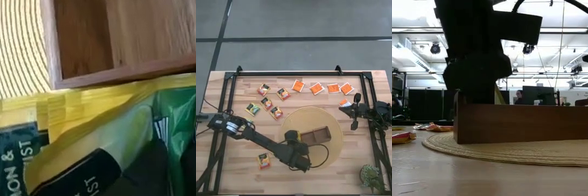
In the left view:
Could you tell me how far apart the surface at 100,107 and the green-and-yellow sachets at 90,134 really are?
10 millimetres.
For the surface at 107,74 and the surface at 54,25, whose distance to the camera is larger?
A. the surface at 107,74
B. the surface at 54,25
B.
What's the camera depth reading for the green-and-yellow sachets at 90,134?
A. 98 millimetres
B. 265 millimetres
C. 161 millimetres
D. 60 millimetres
A.
